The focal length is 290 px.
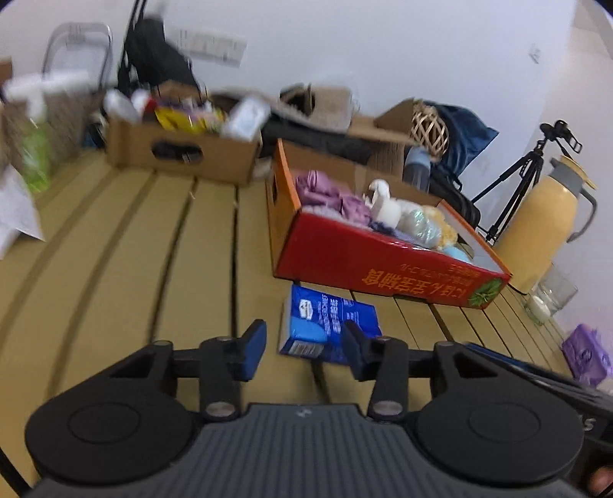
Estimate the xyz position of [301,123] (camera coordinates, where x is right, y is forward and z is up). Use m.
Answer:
(-0.006, 0.482, 0.241)

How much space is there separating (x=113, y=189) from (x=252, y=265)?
0.637 feet

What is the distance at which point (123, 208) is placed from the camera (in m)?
0.25

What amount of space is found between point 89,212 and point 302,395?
0.863ft

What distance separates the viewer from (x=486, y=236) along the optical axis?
3.319 ft

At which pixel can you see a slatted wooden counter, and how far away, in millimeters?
[115, 268], 194 millimeters

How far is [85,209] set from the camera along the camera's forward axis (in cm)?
22.9

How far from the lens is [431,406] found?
0.185 ft

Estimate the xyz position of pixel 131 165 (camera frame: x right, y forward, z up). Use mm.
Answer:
(-233, 321, 123)

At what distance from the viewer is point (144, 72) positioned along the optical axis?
500mm

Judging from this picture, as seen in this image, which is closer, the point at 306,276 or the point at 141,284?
the point at 141,284

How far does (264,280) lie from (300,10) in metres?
0.88

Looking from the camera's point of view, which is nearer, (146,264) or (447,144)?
(146,264)

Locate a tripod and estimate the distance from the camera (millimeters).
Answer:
[525,180], 855 millimeters

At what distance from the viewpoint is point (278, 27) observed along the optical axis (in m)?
0.67

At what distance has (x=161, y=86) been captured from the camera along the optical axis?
440 mm

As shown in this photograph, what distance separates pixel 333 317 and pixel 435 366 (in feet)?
0.41

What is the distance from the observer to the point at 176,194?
31.0cm

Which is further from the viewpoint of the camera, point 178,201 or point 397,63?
point 397,63
